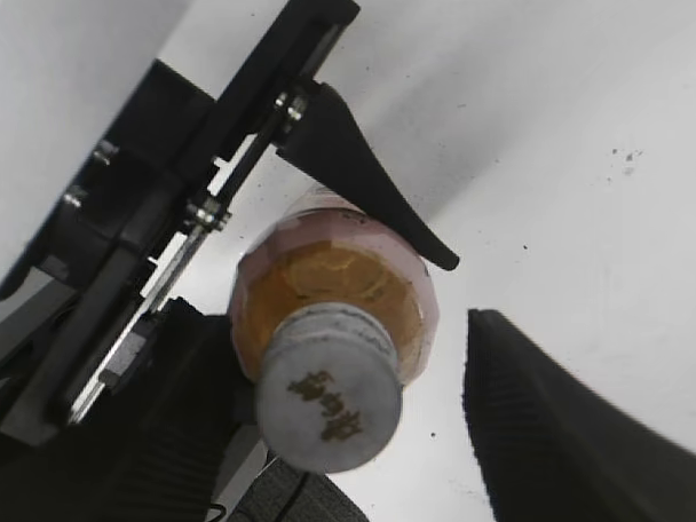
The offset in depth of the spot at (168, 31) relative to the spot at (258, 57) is -6.7 cm.
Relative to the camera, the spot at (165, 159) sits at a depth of 13.8 cm.
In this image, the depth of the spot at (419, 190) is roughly 32.2 cm.
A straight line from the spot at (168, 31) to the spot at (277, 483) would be 117.4 cm long.
